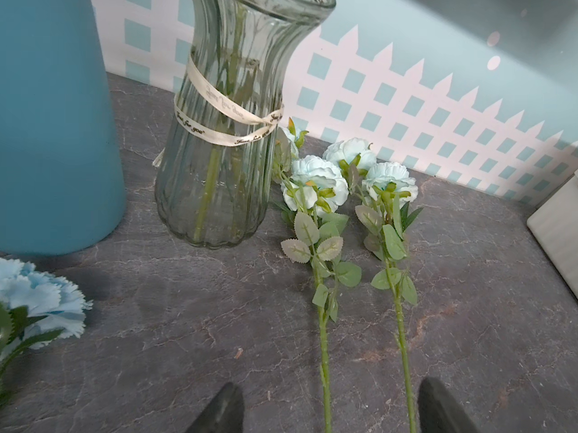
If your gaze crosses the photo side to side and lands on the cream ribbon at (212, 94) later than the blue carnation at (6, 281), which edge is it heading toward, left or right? right
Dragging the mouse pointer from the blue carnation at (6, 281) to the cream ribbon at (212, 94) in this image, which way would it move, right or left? right
